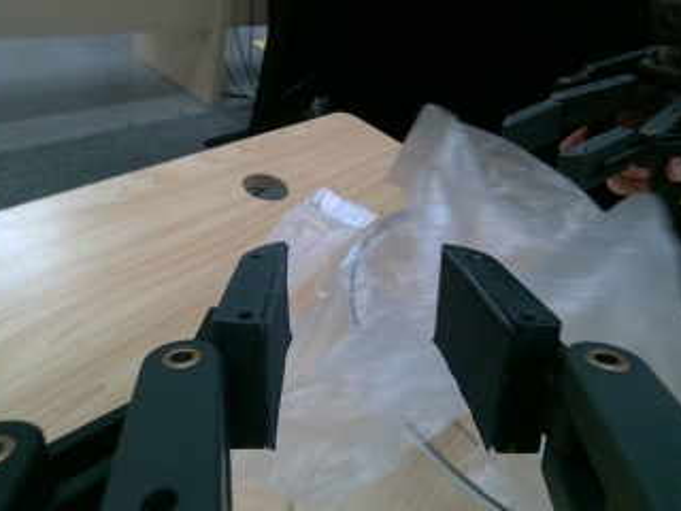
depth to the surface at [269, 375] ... 0.08m.
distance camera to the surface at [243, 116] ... 2.02m.
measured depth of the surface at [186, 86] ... 2.06m.
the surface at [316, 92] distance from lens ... 1.75m.
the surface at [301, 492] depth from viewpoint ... 0.26m.
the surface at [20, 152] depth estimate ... 1.43m.
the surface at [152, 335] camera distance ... 0.31m.
